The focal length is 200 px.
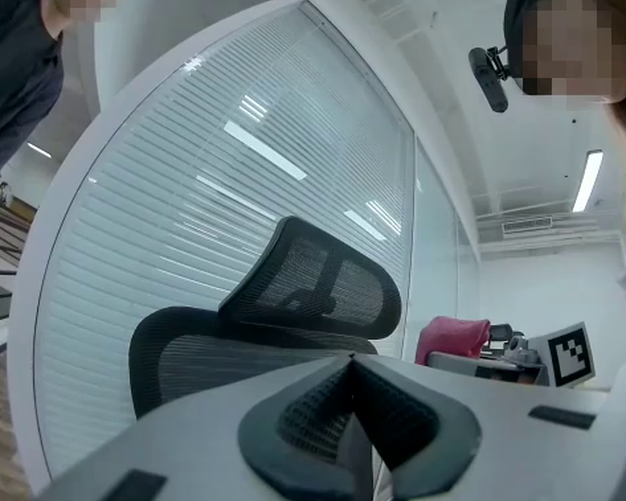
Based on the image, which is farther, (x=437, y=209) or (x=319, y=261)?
(x=437, y=209)

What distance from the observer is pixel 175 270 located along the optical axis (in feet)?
1.123

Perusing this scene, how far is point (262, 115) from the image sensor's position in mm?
496

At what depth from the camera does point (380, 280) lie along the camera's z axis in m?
0.412

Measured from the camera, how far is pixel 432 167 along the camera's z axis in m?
1.392

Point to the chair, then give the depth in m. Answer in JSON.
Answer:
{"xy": [273, 323], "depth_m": 0.293}

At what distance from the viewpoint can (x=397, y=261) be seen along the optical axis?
2.775 ft

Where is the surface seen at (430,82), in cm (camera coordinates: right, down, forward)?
(117.5, -183.4, 151.6)

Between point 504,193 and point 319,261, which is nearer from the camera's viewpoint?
point 319,261

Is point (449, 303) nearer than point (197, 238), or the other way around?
point (197, 238)

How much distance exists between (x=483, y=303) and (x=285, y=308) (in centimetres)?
415.8

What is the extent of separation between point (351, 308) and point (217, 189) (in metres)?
0.374

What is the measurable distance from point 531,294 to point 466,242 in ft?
6.724

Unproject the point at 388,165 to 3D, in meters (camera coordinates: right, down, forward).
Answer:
(0.372, -0.437, 0.918)

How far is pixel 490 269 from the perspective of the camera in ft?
9.679

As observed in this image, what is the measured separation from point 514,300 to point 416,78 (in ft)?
12.712

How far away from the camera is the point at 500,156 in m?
1.824

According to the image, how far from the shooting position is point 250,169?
465 mm
